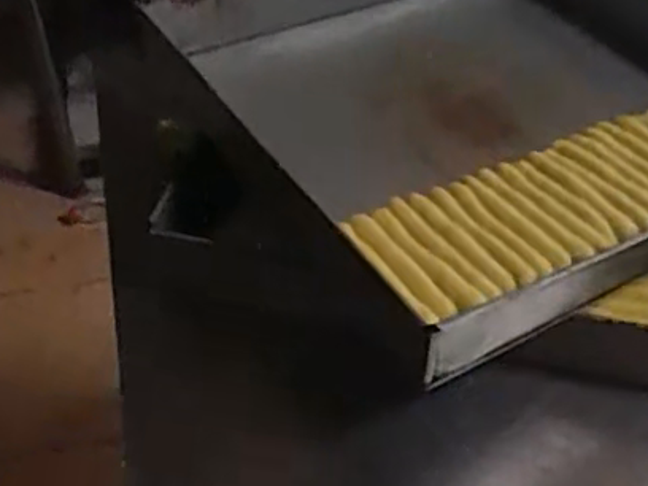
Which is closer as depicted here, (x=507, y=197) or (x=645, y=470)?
(x=645, y=470)

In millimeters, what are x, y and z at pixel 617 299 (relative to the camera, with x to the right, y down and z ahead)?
(211, 41, 643)

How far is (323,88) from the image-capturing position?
0.830m

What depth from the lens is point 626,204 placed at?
639 mm

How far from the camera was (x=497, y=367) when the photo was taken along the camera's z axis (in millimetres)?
616

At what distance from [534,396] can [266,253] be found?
21.0 centimetres

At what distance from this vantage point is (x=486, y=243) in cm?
60.0

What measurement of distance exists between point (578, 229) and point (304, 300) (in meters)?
0.198

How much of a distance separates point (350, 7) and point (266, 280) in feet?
1.106

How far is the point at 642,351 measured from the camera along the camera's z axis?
1.903ft

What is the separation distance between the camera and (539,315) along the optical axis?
0.528 metres

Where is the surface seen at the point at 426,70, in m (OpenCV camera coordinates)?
(0.090, -0.151, 0.793)

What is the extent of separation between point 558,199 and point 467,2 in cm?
33.1

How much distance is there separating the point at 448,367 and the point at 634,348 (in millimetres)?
143

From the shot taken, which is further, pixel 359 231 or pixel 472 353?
pixel 359 231

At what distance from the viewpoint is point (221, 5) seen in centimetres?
83.8

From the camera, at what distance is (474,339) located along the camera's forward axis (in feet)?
1.687

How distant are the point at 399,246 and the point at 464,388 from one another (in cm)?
11.1

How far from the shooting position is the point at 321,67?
2.732 ft

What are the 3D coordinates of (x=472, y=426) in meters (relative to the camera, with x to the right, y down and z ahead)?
(0.102, 0.126, 0.624)

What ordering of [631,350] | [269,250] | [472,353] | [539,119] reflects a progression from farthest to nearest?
[539,119] > [269,250] > [631,350] > [472,353]

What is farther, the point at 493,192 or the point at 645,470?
the point at 493,192

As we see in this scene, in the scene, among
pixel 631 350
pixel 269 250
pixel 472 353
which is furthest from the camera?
pixel 269 250
